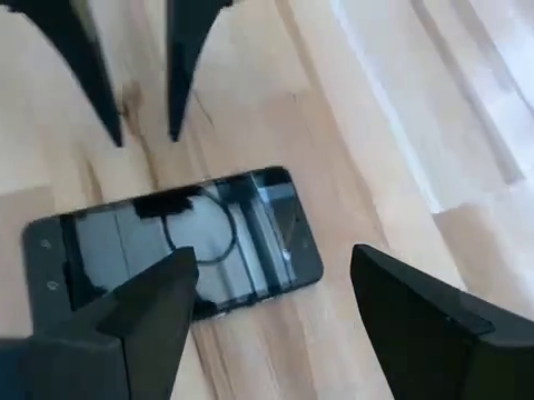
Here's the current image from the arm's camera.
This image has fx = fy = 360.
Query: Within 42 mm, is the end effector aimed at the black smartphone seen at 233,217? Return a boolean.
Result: True
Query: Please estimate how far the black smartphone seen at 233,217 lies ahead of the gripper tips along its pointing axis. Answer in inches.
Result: 4
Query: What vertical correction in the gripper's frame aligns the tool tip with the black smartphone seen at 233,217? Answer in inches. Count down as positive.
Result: 1
